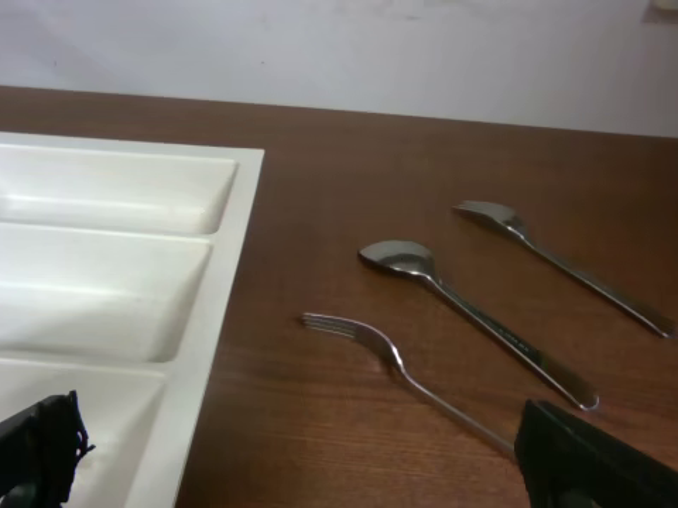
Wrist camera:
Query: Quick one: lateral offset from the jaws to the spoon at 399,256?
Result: Right 0.079 m.
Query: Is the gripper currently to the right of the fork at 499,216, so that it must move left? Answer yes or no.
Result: No.
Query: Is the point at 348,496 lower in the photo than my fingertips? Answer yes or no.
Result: Yes.
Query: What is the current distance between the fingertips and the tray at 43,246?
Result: ~0.275 m.
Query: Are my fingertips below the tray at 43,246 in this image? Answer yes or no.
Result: Yes.
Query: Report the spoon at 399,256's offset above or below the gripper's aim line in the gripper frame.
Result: Down 0.080 m.
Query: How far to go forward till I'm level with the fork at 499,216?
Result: ~0.306 m.
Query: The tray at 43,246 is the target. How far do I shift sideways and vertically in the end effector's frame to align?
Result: Left 0.172 m, down 0.053 m.
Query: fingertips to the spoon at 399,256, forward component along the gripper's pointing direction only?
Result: ~0.253 m.
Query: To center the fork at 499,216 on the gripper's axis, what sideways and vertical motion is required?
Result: Right 0.176 m, down 0.066 m.
